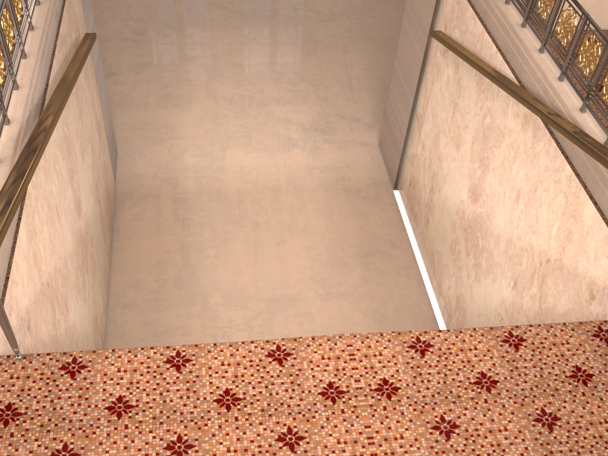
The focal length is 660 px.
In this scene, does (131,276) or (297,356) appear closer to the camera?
(297,356)

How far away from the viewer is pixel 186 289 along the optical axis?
26.1 feet

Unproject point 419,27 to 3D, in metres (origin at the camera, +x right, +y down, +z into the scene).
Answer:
(1.39, -2.39, 8.43)

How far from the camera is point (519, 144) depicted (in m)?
6.01

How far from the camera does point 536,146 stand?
18.7 ft

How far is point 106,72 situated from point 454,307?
286 inches

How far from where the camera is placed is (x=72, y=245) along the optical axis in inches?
233

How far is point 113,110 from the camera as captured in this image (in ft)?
34.8

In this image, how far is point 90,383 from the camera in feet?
11.3

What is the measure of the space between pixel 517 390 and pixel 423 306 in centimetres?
444

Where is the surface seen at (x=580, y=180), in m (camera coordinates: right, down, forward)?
(2.06, -0.34, 5.06)

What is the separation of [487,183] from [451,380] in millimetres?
3437

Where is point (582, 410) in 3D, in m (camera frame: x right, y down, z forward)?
(1.53, 0.99, 3.54)

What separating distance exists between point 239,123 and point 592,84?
6.32 metres

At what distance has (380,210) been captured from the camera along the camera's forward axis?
929 cm

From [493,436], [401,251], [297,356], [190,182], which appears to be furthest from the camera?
[190,182]

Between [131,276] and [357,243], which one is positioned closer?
[131,276]

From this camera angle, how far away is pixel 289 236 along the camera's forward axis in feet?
28.8

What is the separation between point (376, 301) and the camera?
8.03 meters

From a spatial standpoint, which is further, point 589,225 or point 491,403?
point 589,225

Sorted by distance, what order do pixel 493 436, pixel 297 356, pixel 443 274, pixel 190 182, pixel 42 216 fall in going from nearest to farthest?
pixel 493 436
pixel 297 356
pixel 42 216
pixel 443 274
pixel 190 182

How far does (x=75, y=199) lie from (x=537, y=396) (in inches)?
177

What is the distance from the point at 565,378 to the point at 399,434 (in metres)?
1.06
